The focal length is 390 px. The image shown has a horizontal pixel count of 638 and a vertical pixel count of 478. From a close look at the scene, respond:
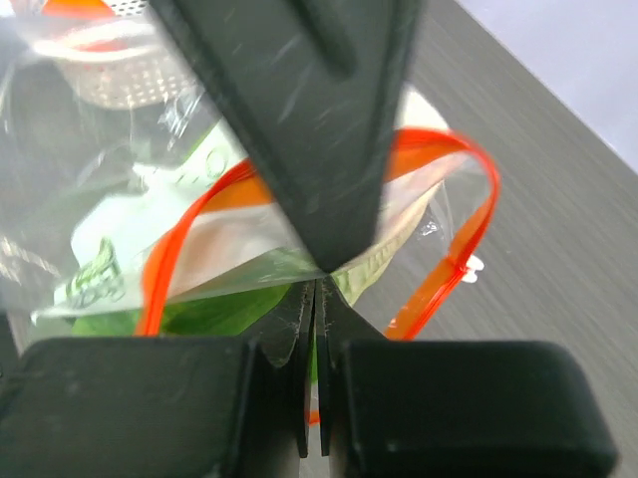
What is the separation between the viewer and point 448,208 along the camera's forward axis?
42.4cm

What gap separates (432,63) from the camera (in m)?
0.545

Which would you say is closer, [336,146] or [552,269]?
[336,146]

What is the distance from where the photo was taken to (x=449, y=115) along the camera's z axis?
1.640 feet

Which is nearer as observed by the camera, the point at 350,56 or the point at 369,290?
the point at 350,56

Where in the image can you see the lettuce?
(199, 311)

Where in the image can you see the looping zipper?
(444,274)

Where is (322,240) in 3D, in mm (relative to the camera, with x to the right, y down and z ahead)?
(0, 0, 76)

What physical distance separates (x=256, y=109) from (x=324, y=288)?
0.068 m

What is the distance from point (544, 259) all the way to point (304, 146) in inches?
16.68

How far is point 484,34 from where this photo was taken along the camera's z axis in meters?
0.604

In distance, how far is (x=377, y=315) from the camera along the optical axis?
1.159 ft

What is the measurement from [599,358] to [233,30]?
0.444 m

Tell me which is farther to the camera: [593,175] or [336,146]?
[593,175]

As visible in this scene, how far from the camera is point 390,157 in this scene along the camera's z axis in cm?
7.6

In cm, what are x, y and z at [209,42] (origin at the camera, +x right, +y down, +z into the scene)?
(-2.0, -3.5, 6.8)

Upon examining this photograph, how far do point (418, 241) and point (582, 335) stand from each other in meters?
0.185

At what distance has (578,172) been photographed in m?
0.492

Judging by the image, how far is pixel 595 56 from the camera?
1.647ft
